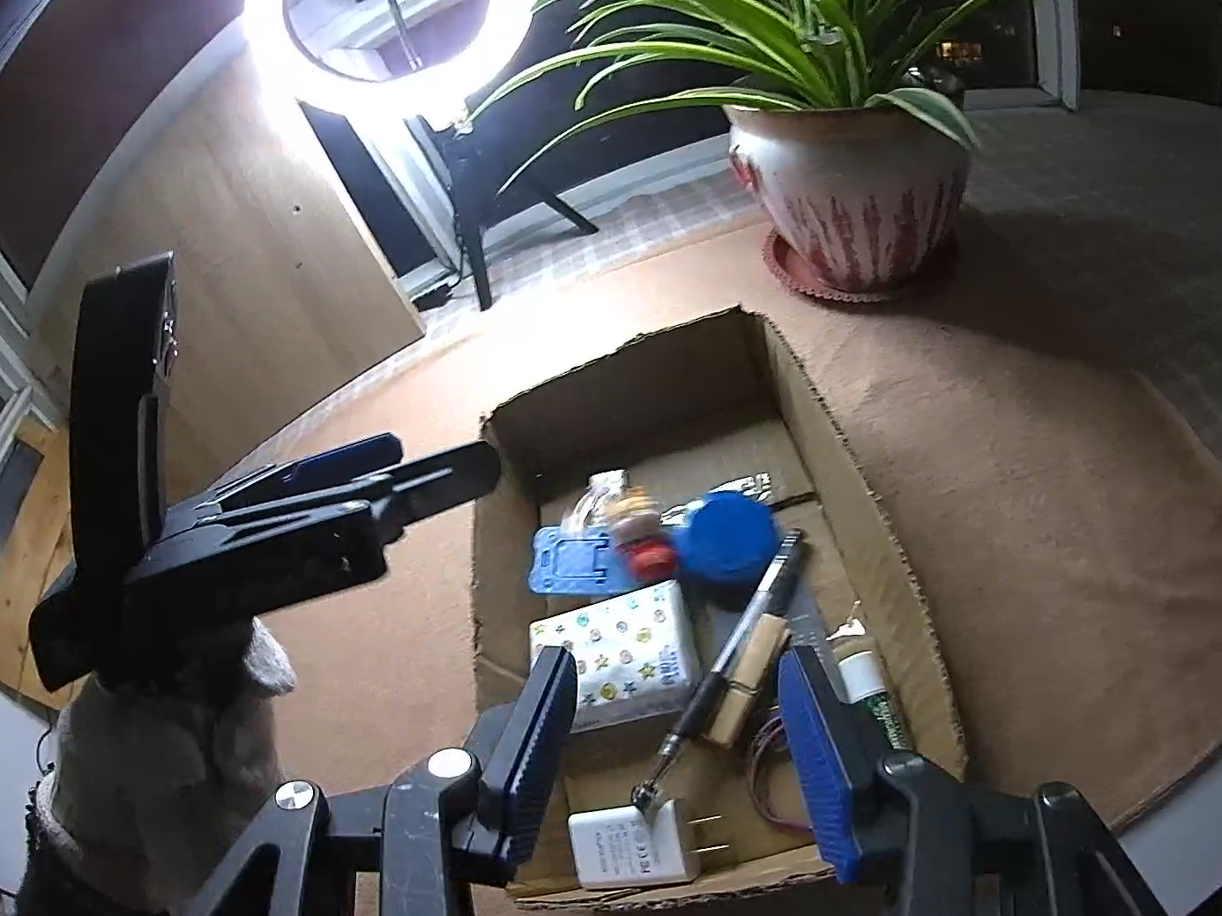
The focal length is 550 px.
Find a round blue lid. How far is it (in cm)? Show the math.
Position in the image: (731, 539)
Opposite edges: (698, 580), (752, 499)
Apparent size = √((752 − 698)² + (580 − 499)²) = 97 px
Actual size ≈ 4.6 cm
Depth = focal length × actual size / apparent size = 550 × 4.6 / 97 = 26.1 cm
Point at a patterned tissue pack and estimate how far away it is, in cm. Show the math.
Position in the image: (621, 650)
Opposite edges: (599, 602), (634, 721)
Apparent size = √((634 − 599)² + (721 − 602)²) = 124 px
Actual size ≈ 5.6 cm
Depth = focal length × actual size / apparent size = 550 × 5.6 / 124 = 24.8 cm
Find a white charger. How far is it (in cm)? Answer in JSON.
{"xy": [629, 848], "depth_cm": 18.7}
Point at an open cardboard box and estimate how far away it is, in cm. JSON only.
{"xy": [797, 403], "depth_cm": 26.2}
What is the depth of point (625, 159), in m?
0.55
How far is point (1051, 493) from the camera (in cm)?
23.6
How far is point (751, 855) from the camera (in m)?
0.20
